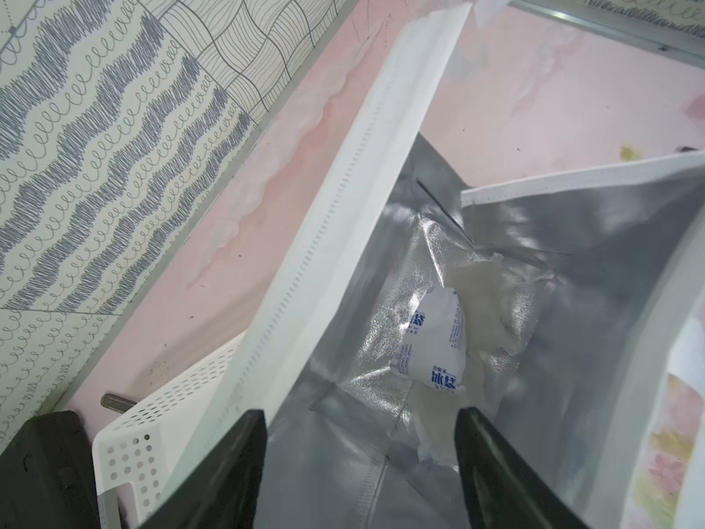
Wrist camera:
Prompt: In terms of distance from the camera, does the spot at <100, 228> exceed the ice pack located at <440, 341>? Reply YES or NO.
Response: YES

